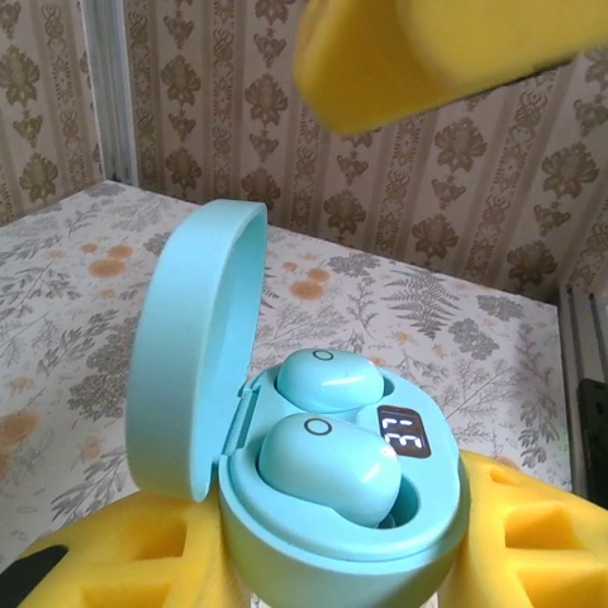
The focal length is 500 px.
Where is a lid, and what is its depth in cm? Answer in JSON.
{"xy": [194, 341], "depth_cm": 5.3}
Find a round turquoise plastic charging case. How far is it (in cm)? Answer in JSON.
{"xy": [196, 392], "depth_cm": 5.3}
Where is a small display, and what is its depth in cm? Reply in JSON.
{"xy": [399, 424], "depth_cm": 8.8}
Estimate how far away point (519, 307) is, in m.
0.638
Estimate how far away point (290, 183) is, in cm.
76.0
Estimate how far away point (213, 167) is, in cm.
79.3
